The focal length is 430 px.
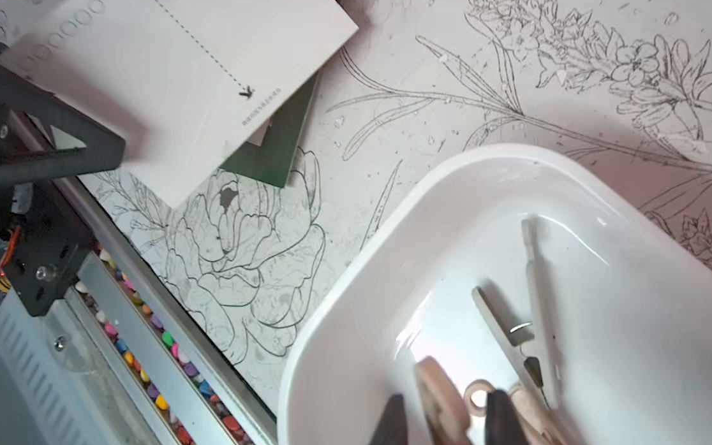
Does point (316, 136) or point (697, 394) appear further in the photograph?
point (316, 136)

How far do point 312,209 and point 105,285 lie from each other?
0.598ft

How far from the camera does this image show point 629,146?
0.185 m

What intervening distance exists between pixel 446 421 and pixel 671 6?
214 millimetres

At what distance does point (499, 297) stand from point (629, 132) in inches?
3.92

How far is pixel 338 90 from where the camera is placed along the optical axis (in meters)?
0.276

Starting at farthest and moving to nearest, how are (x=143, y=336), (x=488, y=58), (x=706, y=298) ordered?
(x=143, y=336), (x=488, y=58), (x=706, y=298)

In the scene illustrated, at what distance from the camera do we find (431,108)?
24.2 centimetres

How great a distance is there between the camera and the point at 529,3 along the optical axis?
0.217m

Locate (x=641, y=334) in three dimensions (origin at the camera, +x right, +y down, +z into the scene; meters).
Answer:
(0.124, 0.046, 0.172)

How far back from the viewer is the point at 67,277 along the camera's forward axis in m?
0.380

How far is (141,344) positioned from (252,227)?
11.2 centimetres

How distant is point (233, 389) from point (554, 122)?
0.239 m

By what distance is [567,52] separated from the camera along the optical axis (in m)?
0.204

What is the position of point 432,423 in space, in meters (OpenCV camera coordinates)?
(0.016, 0.038, 0.090)

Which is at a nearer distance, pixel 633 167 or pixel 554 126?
pixel 633 167

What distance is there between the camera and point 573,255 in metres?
0.190

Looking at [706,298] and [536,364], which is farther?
[536,364]

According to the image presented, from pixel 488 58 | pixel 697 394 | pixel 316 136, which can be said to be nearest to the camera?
pixel 697 394

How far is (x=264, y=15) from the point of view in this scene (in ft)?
0.761

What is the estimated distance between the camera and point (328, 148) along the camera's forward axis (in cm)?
27.6

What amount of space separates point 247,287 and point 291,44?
0.144 metres

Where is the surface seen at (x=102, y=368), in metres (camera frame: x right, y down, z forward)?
(-0.167, 0.090, 0.351)
